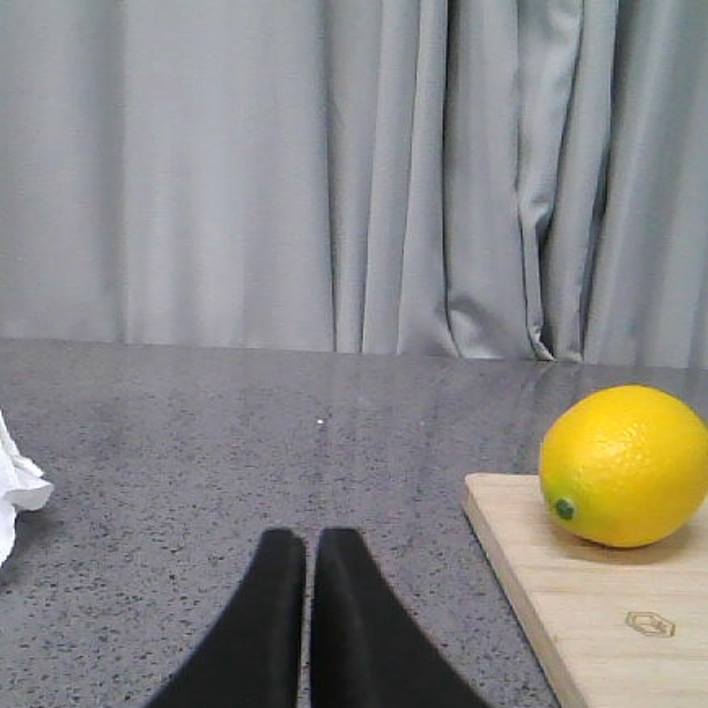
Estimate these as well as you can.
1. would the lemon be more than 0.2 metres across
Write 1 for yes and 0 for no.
0
